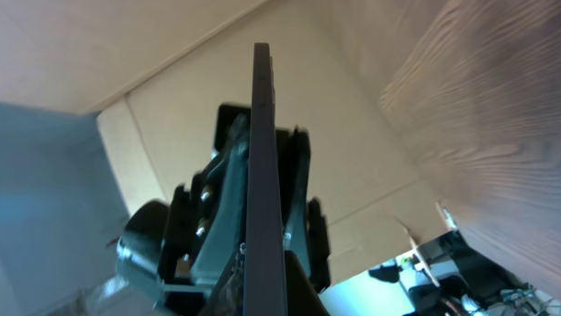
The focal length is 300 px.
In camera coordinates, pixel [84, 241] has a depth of 245.3 cm.
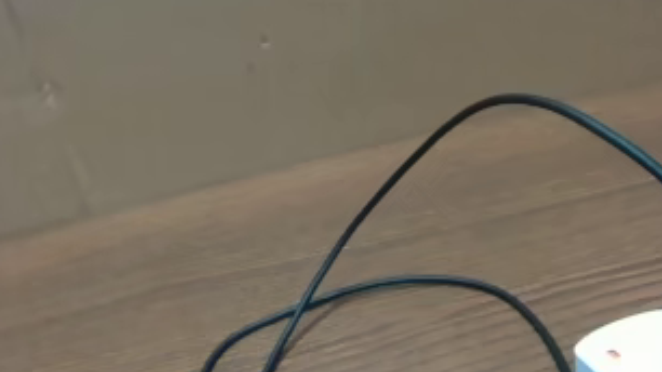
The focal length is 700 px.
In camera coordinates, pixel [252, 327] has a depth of 43.7 cm.
